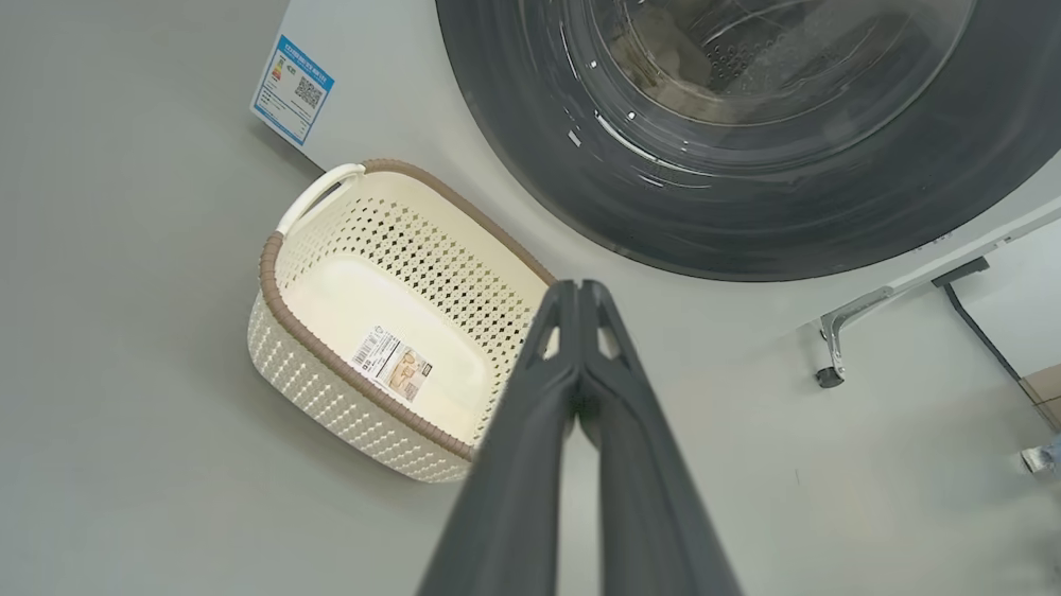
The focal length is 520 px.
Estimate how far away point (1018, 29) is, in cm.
33.6
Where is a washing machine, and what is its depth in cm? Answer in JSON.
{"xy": [771, 70], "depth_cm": 44.6}
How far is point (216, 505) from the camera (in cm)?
39.6
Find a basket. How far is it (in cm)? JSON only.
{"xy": [403, 287], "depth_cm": 60.1}
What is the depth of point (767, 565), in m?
0.772
